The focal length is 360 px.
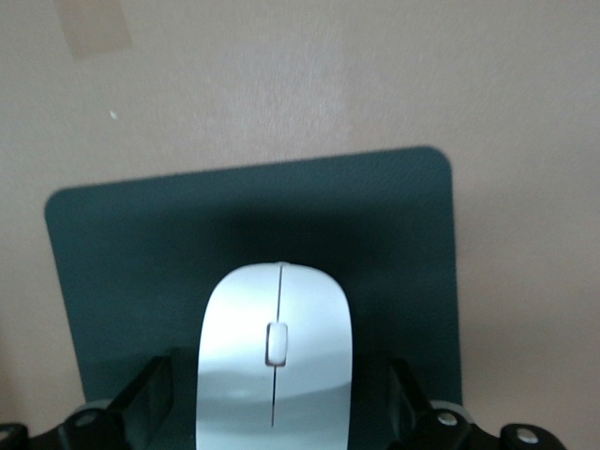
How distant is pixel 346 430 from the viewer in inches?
5.29

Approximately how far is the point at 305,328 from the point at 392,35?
0.116 m

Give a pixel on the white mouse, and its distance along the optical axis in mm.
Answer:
(276,361), 133 mm

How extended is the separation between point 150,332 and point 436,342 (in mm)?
122

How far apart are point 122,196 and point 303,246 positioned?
0.075 m

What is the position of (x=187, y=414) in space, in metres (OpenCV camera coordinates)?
(-0.051, 0.081, 0.158)

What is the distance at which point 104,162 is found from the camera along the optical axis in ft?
0.469

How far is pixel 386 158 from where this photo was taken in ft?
0.473

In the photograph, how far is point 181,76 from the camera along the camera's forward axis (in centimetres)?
13.9

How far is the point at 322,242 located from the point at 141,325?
84mm

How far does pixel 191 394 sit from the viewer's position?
0.514ft

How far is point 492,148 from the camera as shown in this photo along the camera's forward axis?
14.5 cm

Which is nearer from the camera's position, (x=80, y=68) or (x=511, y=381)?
(x=80, y=68)

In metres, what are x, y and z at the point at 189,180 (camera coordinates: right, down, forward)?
(-0.045, -0.019, 0.144)

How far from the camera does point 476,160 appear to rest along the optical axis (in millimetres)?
145

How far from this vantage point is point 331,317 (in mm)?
138
